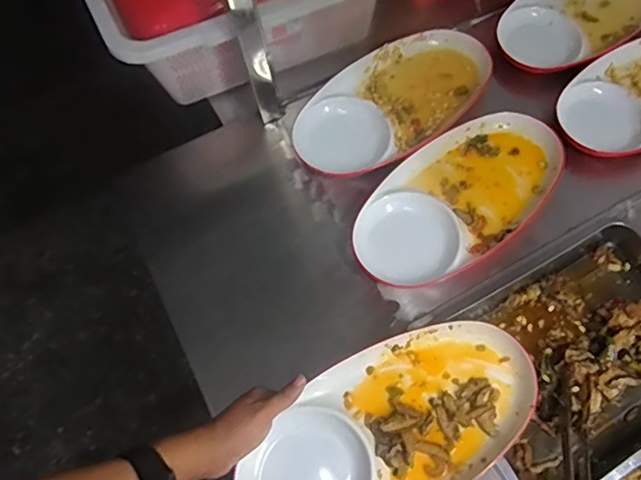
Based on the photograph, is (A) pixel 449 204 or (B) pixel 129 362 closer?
(A) pixel 449 204

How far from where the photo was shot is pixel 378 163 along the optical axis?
750mm

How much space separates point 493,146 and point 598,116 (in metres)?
0.171

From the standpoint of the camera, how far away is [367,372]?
611 mm

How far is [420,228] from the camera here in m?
0.697

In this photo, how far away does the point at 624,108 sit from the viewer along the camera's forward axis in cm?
76.0

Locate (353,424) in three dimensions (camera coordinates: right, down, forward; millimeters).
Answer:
(37, 205, 582)

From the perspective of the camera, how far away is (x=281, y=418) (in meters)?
0.583

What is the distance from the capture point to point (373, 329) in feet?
2.175

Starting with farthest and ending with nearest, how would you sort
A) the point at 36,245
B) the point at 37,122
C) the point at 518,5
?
1. the point at 37,122
2. the point at 36,245
3. the point at 518,5

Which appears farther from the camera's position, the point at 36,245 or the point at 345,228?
the point at 36,245

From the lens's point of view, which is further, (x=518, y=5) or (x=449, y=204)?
(x=518, y=5)

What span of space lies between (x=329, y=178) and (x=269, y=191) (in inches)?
3.46

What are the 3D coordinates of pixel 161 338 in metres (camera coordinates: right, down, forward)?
(-0.416, 0.263, 1.474)

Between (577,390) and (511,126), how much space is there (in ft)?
1.306

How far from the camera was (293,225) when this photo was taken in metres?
0.733

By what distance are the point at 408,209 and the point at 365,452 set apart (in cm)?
31.3

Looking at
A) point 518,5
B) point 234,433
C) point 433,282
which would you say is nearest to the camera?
point 234,433

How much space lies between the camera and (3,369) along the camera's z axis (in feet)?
4.747

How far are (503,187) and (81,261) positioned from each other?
4.142 feet

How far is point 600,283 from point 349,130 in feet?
1.387

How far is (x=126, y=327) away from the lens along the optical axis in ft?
4.890

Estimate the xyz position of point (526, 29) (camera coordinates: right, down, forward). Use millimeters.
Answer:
(345, -352, 856)
